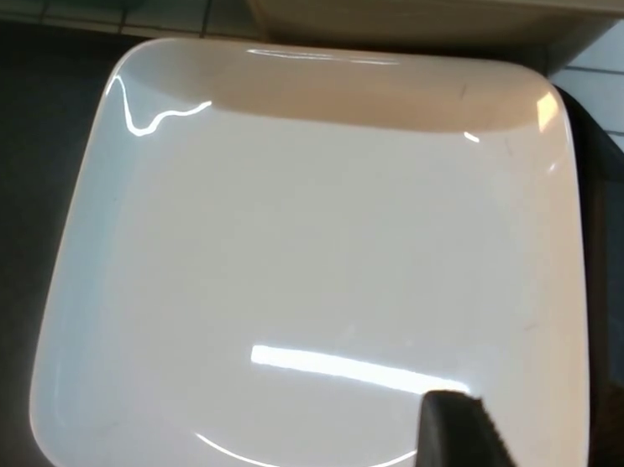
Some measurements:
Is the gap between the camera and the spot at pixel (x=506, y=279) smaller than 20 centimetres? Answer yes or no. No.
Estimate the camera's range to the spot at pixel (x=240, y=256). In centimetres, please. About 37.2 centimetres.
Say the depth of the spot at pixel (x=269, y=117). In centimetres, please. About 40.7 centimetres.
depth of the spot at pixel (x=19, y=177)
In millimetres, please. About 386 millimetres.
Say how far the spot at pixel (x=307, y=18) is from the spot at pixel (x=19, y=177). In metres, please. About 0.168 metres.
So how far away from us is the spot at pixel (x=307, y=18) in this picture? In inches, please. About 15.1 inches.
